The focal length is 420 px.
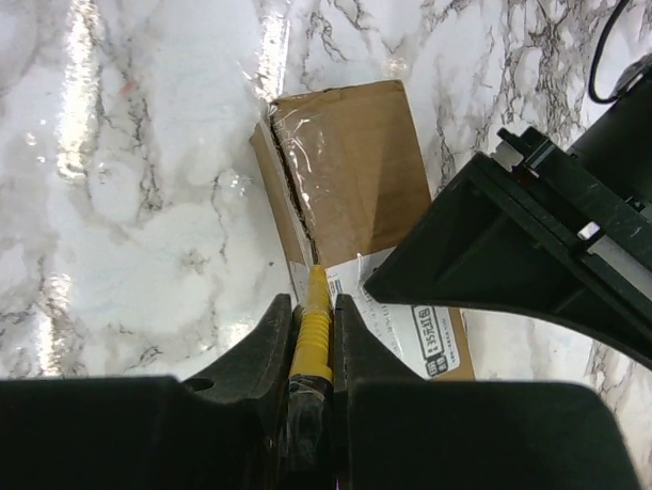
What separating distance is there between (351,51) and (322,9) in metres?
0.032

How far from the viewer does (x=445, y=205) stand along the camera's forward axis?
6.70 inches

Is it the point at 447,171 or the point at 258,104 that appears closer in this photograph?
the point at 258,104

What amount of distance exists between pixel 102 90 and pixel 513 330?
1.086 feet

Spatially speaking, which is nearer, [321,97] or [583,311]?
[583,311]

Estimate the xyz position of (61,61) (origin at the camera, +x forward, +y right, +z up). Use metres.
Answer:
(0.232, -0.146, 0.101)

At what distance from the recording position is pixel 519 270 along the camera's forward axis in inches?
6.44

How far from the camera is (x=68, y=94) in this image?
233 millimetres

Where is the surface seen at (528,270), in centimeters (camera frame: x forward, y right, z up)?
(16.2, 7.9, -1.0)

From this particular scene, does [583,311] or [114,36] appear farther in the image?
[114,36]

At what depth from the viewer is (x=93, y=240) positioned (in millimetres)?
240

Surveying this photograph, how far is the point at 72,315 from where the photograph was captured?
238mm

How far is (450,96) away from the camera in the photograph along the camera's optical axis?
0.999 feet

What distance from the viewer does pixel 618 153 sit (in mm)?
139

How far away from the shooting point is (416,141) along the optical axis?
8.83 inches

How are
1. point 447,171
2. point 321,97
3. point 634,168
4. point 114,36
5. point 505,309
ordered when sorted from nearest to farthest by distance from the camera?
point 634,168, point 505,309, point 321,97, point 114,36, point 447,171

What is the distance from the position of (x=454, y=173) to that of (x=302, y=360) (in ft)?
0.808

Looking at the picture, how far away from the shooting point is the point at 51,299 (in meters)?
0.235

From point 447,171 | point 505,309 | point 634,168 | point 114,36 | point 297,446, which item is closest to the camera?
point 297,446

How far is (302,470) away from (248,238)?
0.198 metres

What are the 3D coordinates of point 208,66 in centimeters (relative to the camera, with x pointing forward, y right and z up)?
(25.4, -7.1, 10.8)

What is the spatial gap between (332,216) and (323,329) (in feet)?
0.328
